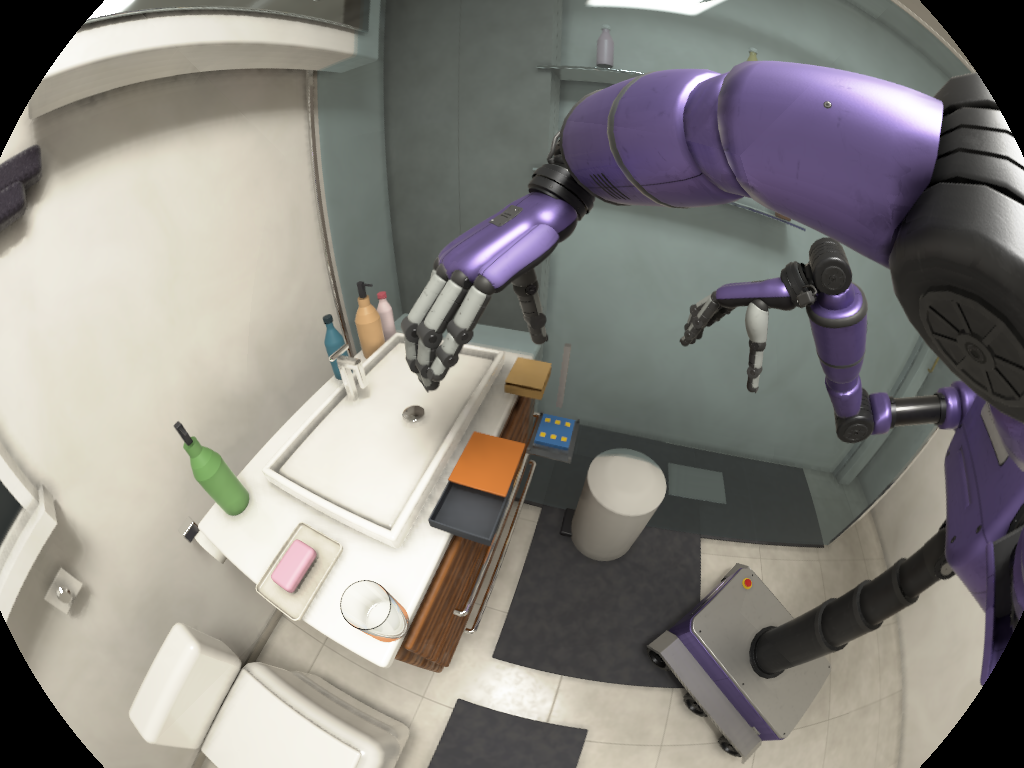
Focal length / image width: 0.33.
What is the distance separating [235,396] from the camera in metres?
0.779

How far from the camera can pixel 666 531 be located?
53.84 inches

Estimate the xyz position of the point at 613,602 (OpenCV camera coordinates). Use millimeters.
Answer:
(409, 880, 1120)

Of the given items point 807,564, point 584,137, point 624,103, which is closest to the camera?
point 624,103

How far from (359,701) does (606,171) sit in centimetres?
153.7

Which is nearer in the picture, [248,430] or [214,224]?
[214,224]

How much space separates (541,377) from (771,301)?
58.8 cm

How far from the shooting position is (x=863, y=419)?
0.493 m

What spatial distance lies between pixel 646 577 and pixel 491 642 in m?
0.692

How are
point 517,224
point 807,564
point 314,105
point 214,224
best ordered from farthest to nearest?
point 807,564, point 314,105, point 214,224, point 517,224

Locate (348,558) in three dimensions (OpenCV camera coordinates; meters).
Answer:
(-0.299, 0.319, 0.510)

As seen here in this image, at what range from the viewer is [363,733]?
1.467 ft

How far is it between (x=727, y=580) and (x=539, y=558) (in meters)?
0.781

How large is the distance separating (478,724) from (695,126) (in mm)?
1468

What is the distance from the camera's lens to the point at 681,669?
0.747m

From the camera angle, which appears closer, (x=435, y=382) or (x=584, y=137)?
(x=584, y=137)

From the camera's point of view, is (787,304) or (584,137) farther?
(787,304)

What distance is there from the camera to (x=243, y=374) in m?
0.800

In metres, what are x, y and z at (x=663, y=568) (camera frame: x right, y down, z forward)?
(0.662, 0.807, 1.221)

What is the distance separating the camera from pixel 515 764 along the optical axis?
0.606 metres

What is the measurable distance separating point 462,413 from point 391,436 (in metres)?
0.172

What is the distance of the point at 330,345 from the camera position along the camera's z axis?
0.843 m

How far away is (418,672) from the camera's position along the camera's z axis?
2.919 feet
